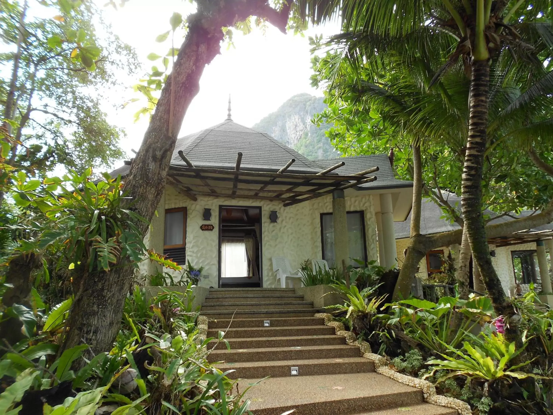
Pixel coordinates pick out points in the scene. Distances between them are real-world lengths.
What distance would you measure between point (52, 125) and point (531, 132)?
15.6 m

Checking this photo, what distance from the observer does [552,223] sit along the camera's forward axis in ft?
52.6

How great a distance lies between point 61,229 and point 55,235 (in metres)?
0.10

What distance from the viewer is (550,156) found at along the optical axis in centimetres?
964

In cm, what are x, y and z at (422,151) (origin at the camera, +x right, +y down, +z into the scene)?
(427, -163, 1019)

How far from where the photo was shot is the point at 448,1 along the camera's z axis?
4.54 meters

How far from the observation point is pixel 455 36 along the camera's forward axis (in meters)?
5.15

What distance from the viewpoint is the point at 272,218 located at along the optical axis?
9.45 m

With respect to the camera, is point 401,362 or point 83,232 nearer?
point 83,232

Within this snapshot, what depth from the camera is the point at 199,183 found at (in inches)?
326

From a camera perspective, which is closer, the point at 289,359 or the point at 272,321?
the point at 289,359

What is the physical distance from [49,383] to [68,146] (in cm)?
1417

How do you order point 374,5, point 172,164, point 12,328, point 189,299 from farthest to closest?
point 172,164
point 189,299
point 374,5
point 12,328

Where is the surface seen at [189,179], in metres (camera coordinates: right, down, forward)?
(-2.01, -0.63, 8.03)

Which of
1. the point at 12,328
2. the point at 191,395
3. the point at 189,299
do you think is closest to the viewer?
the point at 12,328

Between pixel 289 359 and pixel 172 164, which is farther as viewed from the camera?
pixel 172 164

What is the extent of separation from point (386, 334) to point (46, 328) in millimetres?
4477

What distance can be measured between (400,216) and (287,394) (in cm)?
1046

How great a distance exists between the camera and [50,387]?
2.10 metres

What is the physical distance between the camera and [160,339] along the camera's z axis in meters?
3.28

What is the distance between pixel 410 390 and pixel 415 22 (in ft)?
16.0

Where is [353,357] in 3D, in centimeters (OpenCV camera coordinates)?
(117, 227, 527)

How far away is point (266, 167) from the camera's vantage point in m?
7.93
